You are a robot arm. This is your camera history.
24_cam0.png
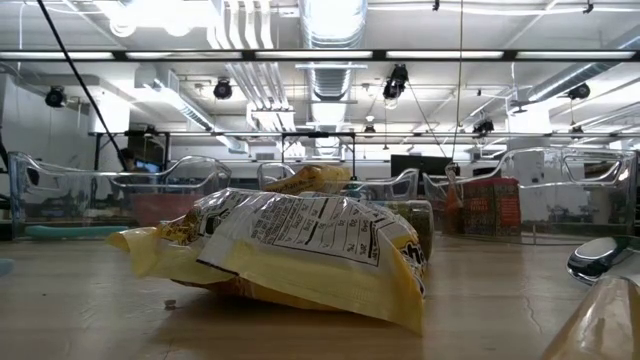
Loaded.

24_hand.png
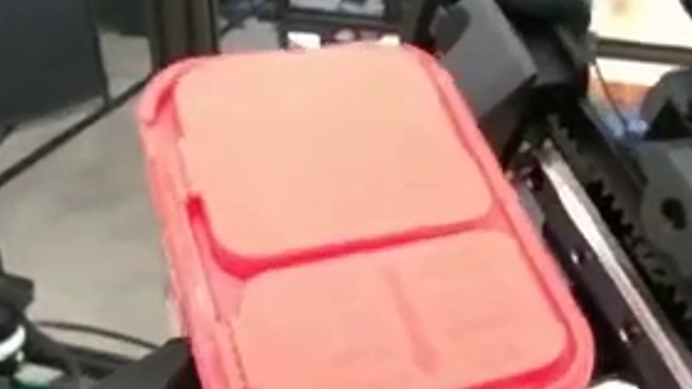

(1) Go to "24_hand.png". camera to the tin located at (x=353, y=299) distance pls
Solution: Its depth is about 86 millimetres.
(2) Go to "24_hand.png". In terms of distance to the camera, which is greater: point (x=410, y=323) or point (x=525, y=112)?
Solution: Farther: point (x=525, y=112)
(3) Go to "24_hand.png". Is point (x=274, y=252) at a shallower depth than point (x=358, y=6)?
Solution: Yes.
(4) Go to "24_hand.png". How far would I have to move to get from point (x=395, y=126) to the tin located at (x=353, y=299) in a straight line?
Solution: They're about 26 millimetres apart.
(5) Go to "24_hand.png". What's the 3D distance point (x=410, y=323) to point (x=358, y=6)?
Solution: Just about 1788 millimetres.
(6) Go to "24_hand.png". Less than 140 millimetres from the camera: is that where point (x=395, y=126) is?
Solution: Yes.
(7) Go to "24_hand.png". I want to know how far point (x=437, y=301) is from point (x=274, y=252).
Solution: approx 19 millimetres
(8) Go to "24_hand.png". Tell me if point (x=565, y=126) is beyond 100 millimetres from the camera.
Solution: Yes.
